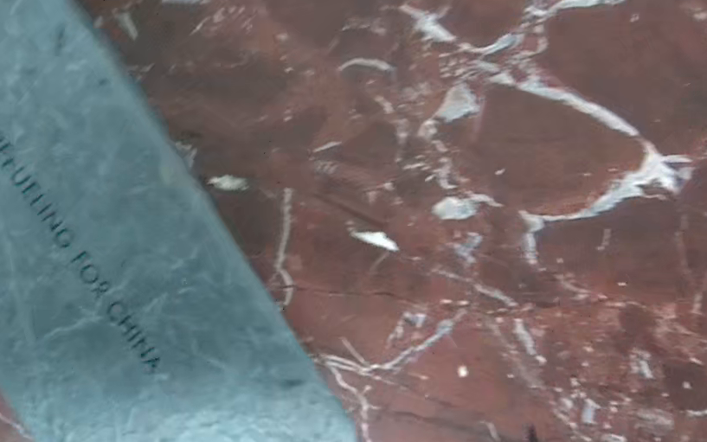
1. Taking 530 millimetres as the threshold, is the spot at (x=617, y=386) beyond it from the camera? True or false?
false
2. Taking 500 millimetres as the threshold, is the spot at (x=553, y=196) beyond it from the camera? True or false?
false
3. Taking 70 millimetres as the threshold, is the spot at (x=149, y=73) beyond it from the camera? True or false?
true
